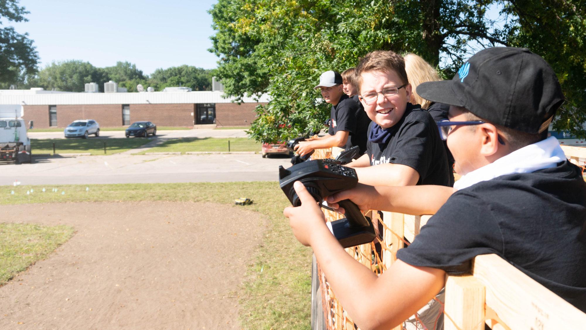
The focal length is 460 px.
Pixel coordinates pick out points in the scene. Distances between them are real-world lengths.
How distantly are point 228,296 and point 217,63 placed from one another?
2240 centimetres

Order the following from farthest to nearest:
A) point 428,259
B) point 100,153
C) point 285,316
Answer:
point 100,153, point 285,316, point 428,259

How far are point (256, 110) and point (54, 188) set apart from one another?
689 cm

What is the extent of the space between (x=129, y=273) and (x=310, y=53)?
181 inches

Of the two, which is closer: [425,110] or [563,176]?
[563,176]

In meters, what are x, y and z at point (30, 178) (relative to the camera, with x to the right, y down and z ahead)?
(-8.68, 0.45, 15.35)

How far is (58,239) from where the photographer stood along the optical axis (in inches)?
287

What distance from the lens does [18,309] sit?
484 cm

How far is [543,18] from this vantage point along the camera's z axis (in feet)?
27.6

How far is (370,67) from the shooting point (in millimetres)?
2521

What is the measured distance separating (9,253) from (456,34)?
28.6 ft

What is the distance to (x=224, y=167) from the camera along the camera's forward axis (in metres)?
17.9

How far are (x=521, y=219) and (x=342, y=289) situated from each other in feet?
1.54

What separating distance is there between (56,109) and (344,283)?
59921mm

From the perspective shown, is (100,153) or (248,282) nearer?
(248,282)

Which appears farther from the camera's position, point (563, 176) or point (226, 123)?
point (226, 123)

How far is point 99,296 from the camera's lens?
5129 mm

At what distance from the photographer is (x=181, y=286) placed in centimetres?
537

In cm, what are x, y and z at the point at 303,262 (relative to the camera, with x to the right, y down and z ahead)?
(14, 130, 623)

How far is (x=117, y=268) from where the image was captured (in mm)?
5992

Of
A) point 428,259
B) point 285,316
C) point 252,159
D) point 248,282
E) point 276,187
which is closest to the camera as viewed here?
point 428,259

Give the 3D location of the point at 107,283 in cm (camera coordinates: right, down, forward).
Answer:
(-219, 140, 548)

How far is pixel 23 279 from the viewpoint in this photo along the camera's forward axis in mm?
5652
